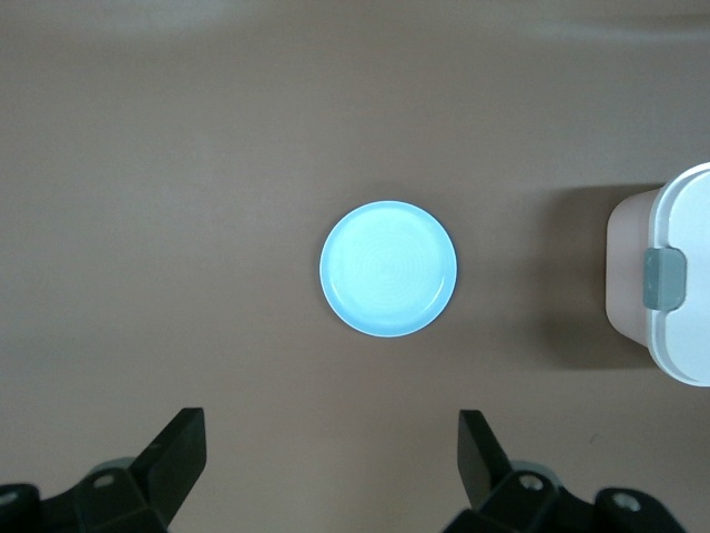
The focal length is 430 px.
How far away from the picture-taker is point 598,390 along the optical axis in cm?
61.4

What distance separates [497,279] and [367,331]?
0.643 feet

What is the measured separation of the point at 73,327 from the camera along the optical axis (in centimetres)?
62.0

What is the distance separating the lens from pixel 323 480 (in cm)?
63.4

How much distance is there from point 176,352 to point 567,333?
0.561 meters

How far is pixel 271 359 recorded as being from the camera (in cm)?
61.9

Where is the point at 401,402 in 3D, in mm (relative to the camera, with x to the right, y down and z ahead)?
(62, 190, 621)

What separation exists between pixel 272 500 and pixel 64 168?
22.26 inches

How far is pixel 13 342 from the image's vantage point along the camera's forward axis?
62.4cm

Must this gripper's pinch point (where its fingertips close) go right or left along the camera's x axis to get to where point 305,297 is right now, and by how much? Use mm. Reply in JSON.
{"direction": "left", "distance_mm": 64}

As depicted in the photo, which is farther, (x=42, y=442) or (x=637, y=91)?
(x=42, y=442)

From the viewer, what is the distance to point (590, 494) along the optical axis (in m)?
0.628

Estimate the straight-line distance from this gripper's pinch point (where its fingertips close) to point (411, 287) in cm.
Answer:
44.5

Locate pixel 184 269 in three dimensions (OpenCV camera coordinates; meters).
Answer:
(-0.247, -0.003, 0.609)

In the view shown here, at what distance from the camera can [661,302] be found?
445 mm

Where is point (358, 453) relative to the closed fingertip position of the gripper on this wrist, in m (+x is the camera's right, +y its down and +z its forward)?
(0.011, 0.205, 0.465)

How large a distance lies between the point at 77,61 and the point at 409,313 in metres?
0.576

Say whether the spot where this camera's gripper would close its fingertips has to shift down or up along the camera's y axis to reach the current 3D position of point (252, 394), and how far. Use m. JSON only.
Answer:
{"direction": "down", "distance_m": 0.117}

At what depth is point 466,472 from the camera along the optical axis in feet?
0.450

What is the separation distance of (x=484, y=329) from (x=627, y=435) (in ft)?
0.868

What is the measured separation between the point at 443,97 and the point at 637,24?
0.274m

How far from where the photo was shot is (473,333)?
0.610 m

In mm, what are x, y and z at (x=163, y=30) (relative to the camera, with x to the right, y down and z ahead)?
(-266, -328, 581)
